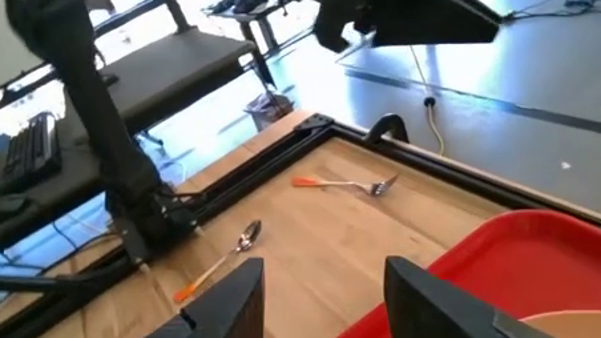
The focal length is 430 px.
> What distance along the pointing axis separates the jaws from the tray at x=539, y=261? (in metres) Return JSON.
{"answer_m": 0.315}
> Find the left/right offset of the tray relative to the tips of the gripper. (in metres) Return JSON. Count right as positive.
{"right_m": 0.259}
